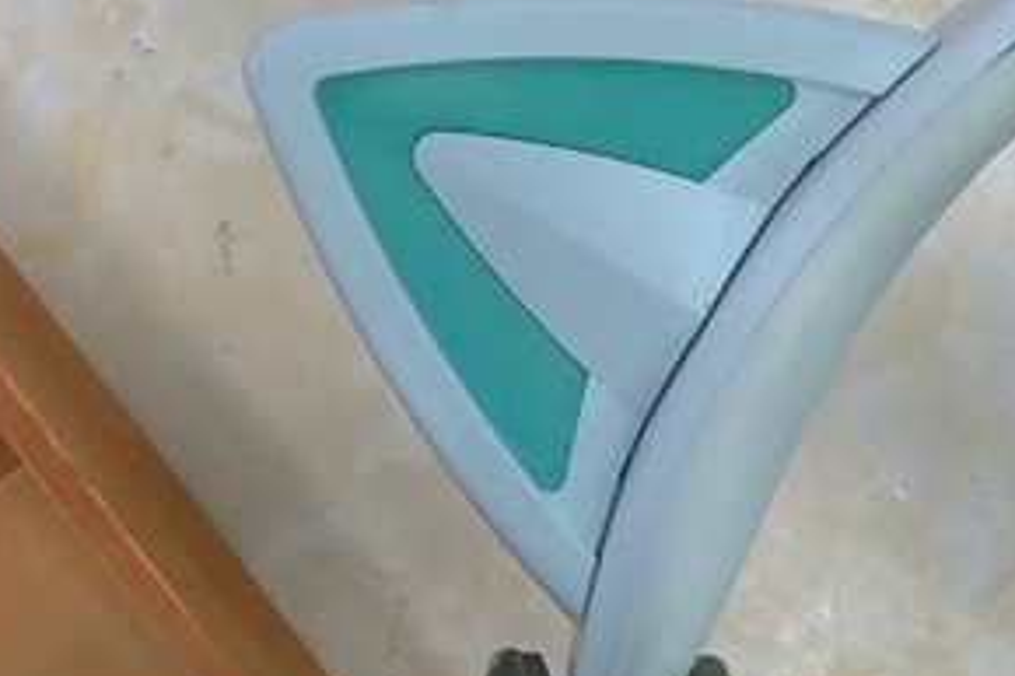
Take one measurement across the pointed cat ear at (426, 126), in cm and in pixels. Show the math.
True size: about 3.9 cm
Edges: (273, 32), (711, 302)
Apparent size = sqrt((711 - 273)^2 + (302 - 32)^2) = 515 px
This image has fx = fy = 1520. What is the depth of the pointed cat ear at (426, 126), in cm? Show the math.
Depth = focal length * true size / apparent size = 1520 * 3.9 / 515 = 11.5 cm
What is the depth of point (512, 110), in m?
0.114
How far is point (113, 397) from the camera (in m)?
0.291
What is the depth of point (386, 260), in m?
0.117
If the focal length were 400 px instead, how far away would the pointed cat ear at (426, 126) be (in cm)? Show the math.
Depth = focal length * true size / apparent size = 400 * 3.9 / 515 = 3.0 cm
